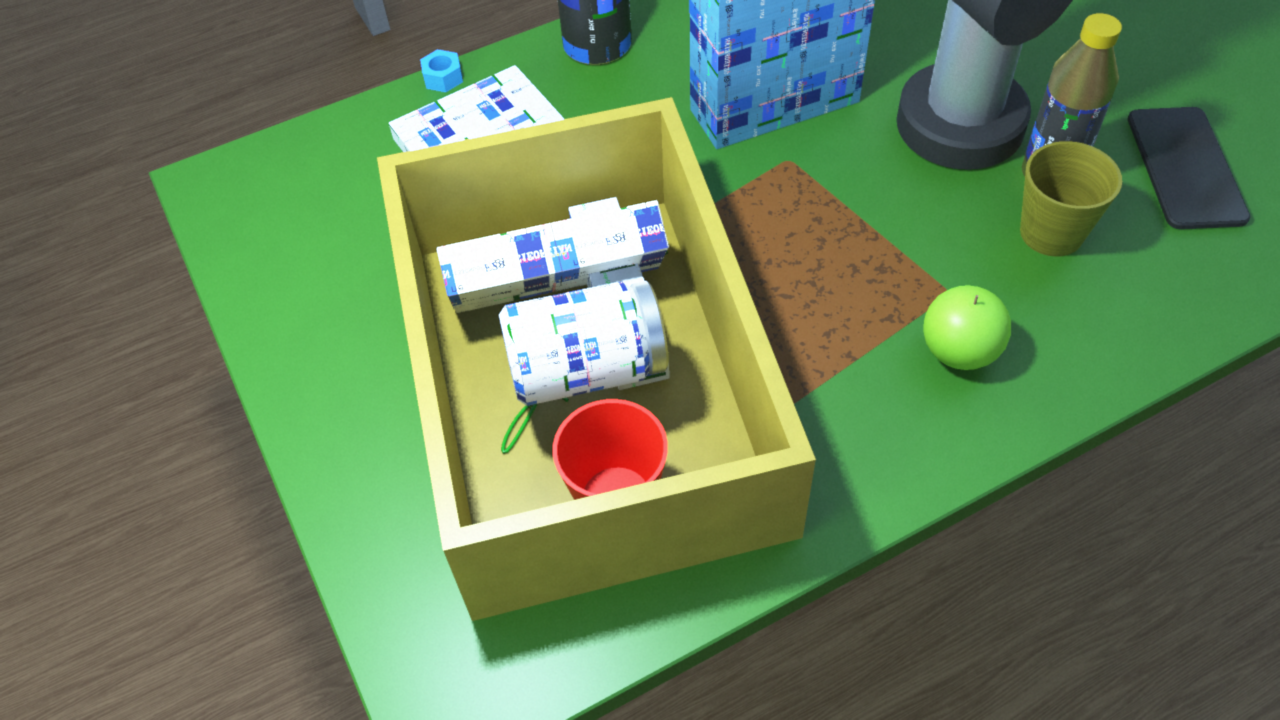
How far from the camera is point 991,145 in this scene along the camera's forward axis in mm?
1082

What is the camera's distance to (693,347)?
99.7 cm

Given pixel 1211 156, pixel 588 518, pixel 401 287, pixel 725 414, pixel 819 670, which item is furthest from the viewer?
pixel 819 670

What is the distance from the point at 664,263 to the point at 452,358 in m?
0.211

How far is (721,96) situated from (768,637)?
91.3cm

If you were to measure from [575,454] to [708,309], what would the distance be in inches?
7.46

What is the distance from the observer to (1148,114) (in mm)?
1131

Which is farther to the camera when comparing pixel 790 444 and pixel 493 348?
pixel 493 348

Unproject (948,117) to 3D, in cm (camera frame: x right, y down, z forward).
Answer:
(29.3, -23.0, 109.5)

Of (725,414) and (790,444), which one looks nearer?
(790,444)

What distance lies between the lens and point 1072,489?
5.991ft

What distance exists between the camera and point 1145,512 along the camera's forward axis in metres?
1.798

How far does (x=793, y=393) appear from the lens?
969 millimetres

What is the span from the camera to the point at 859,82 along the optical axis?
45.10 inches

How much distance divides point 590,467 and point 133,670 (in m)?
1.138

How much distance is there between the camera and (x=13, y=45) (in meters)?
2.568

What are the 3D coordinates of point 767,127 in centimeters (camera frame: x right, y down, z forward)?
(12.6, -23.1, 114.3)
